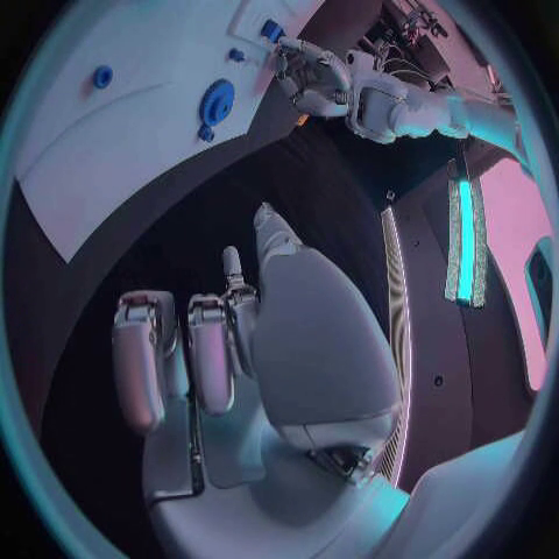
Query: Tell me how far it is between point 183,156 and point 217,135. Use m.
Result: 0.079 meters
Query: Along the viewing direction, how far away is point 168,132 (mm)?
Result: 136 millimeters
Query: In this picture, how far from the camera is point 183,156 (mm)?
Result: 196 millimeters
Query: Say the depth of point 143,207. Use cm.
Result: 19.3 centimeters
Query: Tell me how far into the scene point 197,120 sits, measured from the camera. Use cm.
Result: 16.5 centimeters
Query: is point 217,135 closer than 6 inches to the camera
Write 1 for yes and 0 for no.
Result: 0
